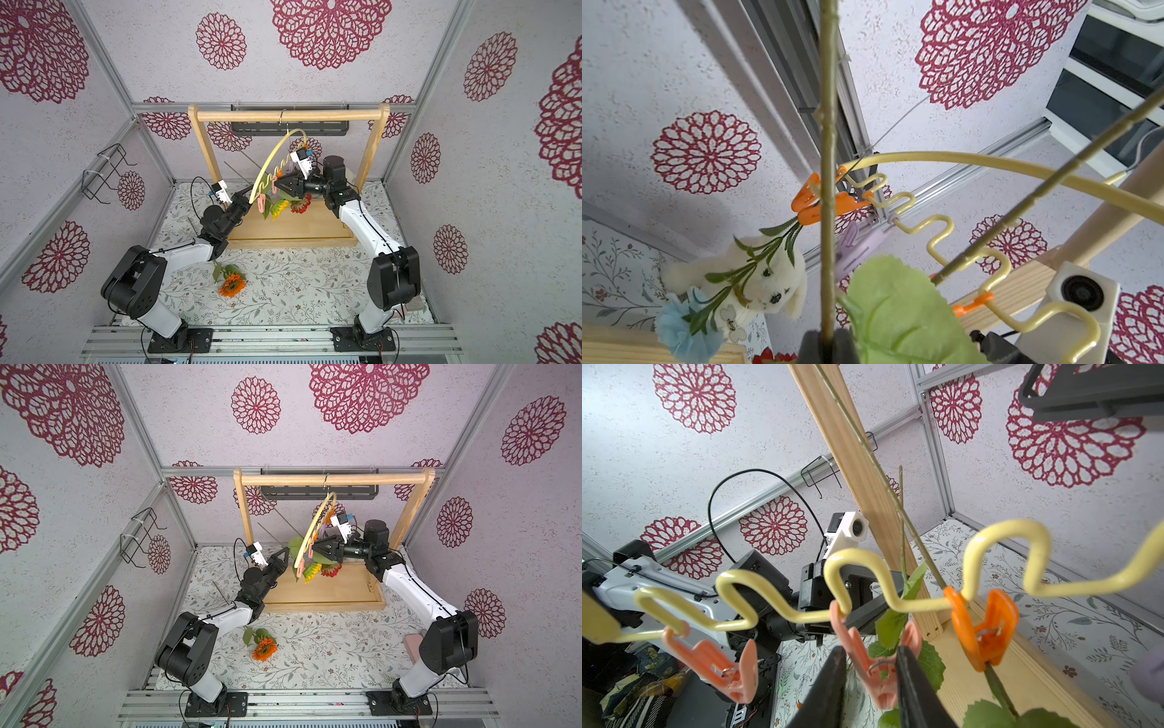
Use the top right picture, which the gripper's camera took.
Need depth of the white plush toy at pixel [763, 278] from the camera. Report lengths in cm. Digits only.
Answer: 39.8
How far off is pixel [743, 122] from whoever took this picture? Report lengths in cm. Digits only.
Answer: 43.6
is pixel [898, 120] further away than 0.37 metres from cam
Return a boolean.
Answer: True
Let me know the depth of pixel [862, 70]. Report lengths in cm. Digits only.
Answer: 48.2
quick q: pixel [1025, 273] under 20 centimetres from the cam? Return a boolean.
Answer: False
